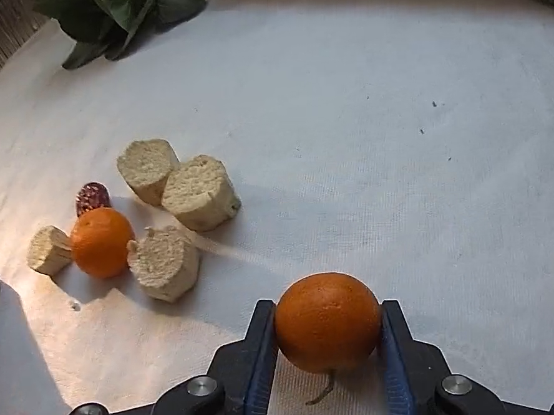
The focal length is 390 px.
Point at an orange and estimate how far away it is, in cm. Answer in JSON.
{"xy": [328, 322], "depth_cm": 10.3}
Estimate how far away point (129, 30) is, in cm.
27.1
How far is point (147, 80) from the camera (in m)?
0.24
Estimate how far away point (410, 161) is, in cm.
16.3
